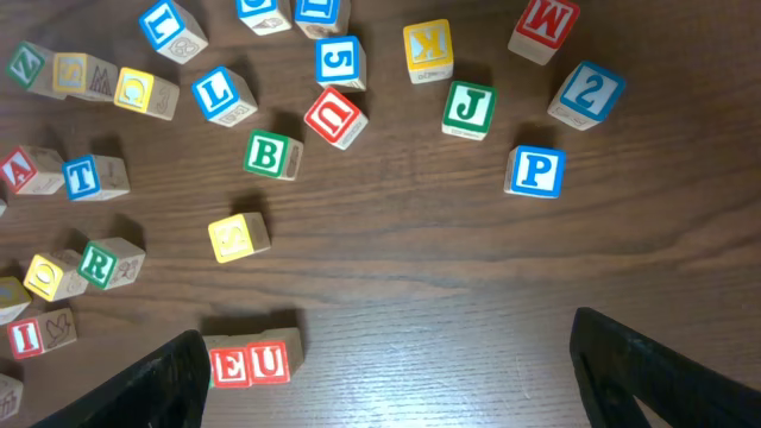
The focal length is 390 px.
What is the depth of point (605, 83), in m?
0.235
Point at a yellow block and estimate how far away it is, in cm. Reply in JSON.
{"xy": [426, 36], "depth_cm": 25.3}
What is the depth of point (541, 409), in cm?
27.6
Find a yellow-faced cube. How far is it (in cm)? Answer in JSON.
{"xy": [239, 235], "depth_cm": 27.9}
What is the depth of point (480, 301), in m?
0.281
